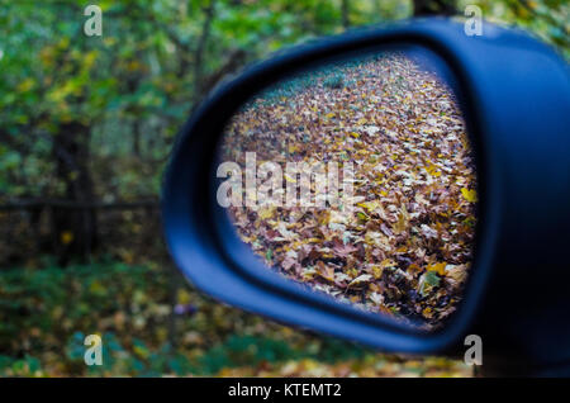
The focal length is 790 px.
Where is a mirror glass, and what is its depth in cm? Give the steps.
Position in the image: (357, 183)
Opposite edges: (276, 84), (456, 307)
Size in the image = sqrt((456 - 276)**2 + (307 - 84)**2) = 287 px
True size ~ 17.0 cm
Depth = focal length * true size / size in the image = 790 * 17.0 / 287 = 46.8 cm
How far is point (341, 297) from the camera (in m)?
0.470
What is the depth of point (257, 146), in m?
0.559
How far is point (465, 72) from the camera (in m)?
0.383
